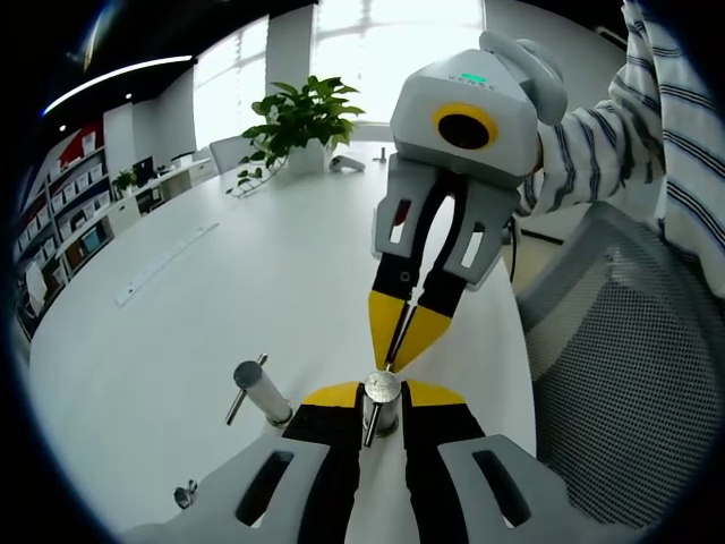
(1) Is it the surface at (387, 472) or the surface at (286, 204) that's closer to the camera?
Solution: The surface at (387, 472)
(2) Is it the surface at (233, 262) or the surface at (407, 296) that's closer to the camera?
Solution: The surface at (407, 296)
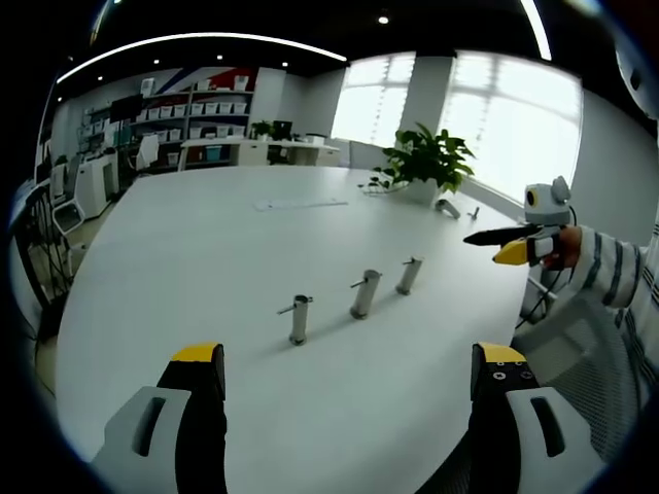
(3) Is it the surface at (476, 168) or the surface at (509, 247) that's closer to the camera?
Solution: The surface at (509, 247)
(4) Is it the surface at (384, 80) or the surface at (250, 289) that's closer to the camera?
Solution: The surface at (250, 289)
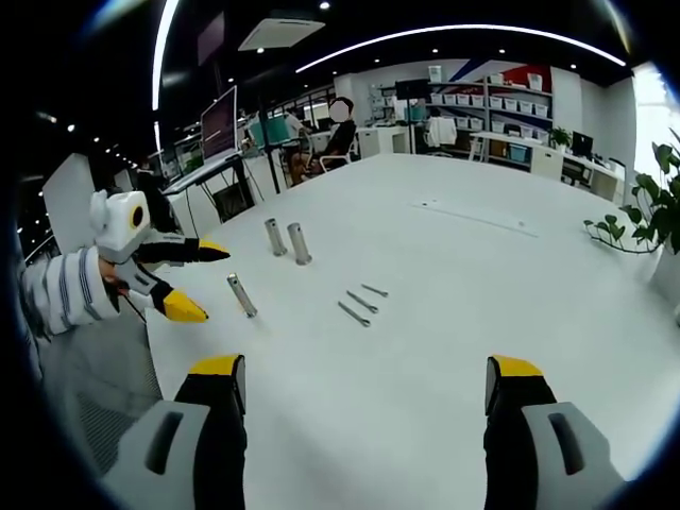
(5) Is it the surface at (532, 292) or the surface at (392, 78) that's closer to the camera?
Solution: The surface at (532, 292)
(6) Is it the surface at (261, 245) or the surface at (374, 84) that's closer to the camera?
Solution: The surface at (261, 245)
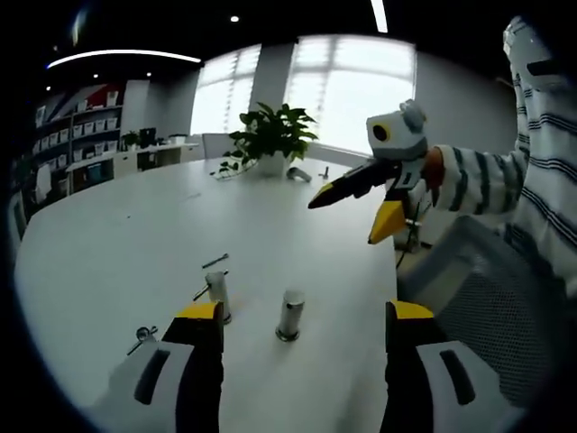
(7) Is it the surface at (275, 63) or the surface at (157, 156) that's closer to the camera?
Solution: The surface at (275, 63)
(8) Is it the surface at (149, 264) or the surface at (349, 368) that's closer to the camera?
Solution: The surface at (349, 368)
